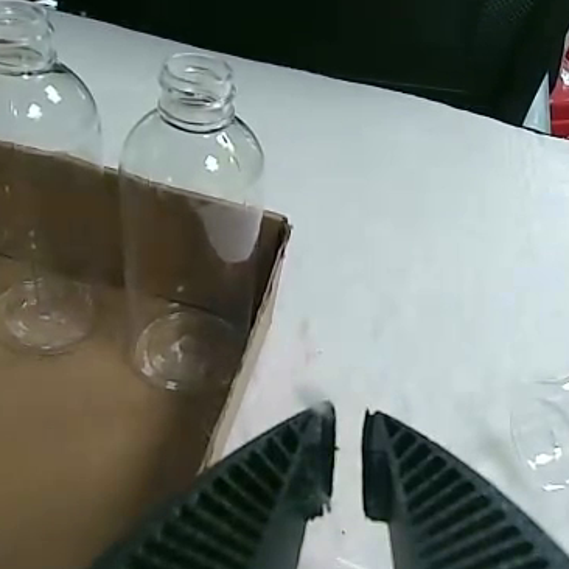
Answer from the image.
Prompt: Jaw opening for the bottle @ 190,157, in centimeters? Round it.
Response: 4 centimeters

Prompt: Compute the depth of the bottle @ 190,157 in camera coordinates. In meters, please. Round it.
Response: 0.20 meters

